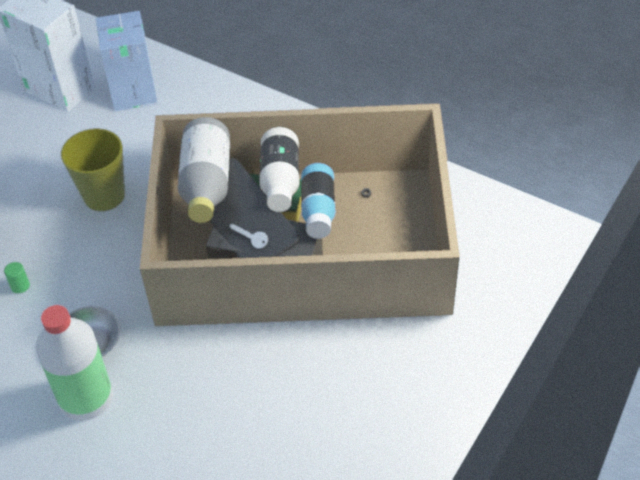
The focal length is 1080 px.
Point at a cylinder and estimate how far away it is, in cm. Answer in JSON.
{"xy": [16, 277], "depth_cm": 138.4}
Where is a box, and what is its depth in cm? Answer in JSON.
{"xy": [48, 50], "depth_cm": 153.1}
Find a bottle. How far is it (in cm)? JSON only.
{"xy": [279, 167], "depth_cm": 136.6}
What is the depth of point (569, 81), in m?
2.888
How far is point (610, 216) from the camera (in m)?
0.799
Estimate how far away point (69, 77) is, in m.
1.592
